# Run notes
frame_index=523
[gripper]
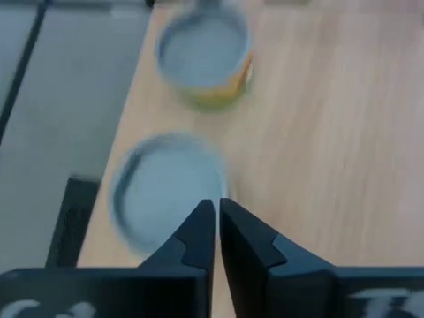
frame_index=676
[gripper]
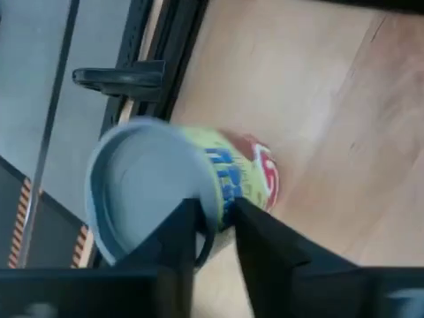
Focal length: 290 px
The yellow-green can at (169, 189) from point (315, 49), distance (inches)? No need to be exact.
5in
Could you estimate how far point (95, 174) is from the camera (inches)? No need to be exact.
5in
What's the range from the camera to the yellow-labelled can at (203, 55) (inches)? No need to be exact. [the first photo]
7in
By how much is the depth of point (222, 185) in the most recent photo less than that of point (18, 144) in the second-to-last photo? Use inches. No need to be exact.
48in
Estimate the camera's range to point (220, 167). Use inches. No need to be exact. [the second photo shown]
4in
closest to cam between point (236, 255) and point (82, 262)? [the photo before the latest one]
Point (236, 255)
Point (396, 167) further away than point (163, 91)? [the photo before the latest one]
No
